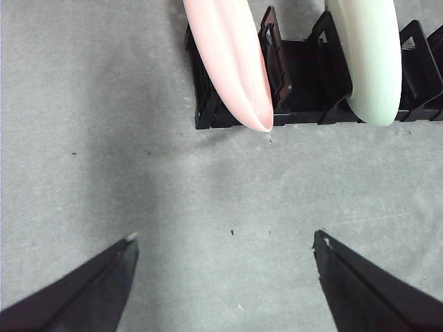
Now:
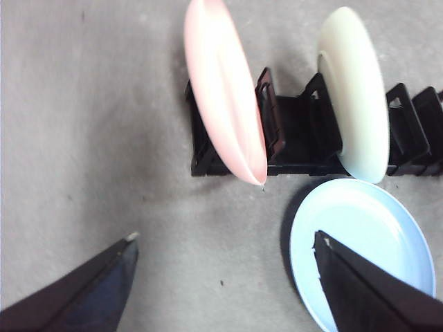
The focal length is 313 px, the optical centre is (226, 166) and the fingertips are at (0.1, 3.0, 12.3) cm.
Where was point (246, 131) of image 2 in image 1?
[251, 79]
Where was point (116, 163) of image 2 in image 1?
[118, 118]
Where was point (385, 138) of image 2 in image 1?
[397, 81]
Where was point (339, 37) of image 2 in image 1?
out of view
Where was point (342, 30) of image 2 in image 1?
out of view
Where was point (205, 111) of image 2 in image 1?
[207, 59]
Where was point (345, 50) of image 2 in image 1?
out of view
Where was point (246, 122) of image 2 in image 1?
[250, 69]
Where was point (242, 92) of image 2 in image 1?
[245, 36]
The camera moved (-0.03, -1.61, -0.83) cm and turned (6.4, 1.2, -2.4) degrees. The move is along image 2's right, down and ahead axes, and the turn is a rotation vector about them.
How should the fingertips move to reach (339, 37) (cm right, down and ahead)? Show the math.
Same point in image 1: out of view, so can't triangulate
Depth ≈ 30.8 cm
Right of the camera ≈ 11.0 cm
Down from the camera ≈ -12.6 cm
From the fingertips = (right, down, depth) - fingertips = (11.0, -12.6, 30.8) - (0.1, 3.0, 12.3) = (10.9, -15.6, 18.5) cm
Would the fingertips close on that exact spot? no
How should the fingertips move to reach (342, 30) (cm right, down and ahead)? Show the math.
Same point in image 1: out of view, so can't triangulate
Depth ≈ 30.4 cm
Right of the camera = (x - centre x) × depth / focal length = (342 - 226) × 30.4 / 313 = 11.3 cm
Down from the camera = (y - centre y) × depth / focal length = (30 - 166) × 30.4 / 313 = -13.2 cm
From the fingertips = (right, down, depth) - fingertips = (11.3, -13.2, 30.4) - (0.1, 3.0, 12.3) = (11.2, -16.2, 18.1) cm
Would the fingertips close on that exact spot? no
